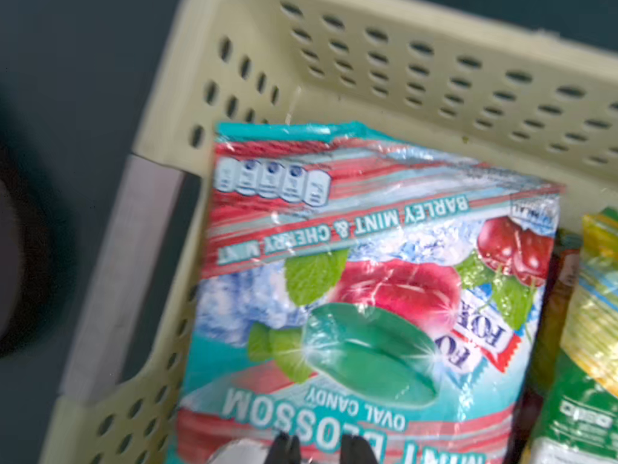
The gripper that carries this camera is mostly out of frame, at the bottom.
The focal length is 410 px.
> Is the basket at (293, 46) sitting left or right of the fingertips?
left
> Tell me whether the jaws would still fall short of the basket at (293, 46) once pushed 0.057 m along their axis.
Yes
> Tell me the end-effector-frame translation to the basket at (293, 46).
Left by 0.011 m, up by 0.076 m and forward by 0.108 m
